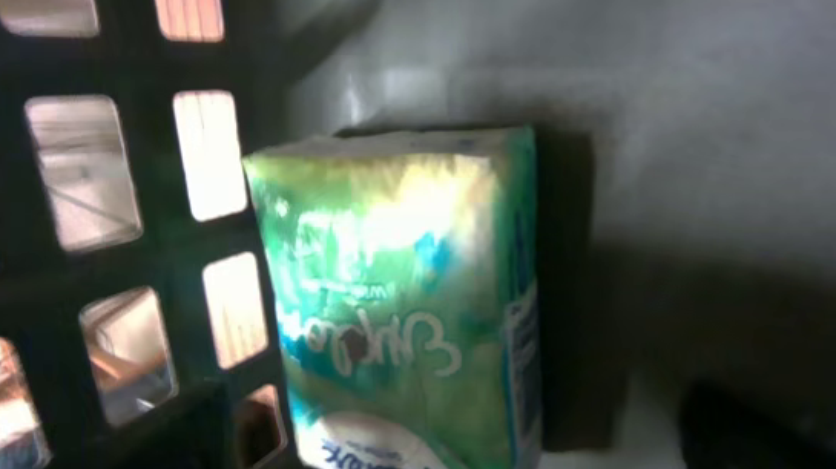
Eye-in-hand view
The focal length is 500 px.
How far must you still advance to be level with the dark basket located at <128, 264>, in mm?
9

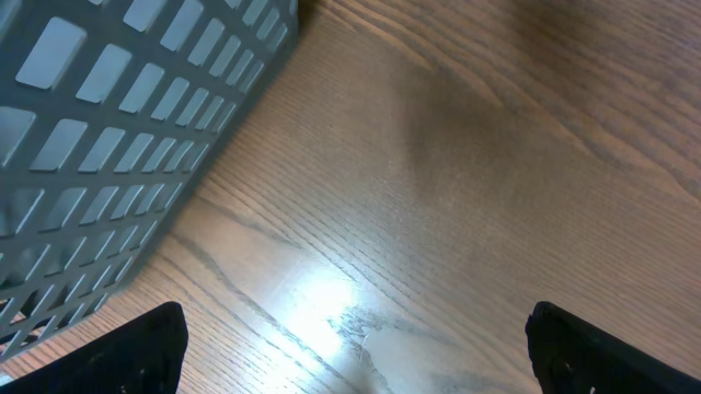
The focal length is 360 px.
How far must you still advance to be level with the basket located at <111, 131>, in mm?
97

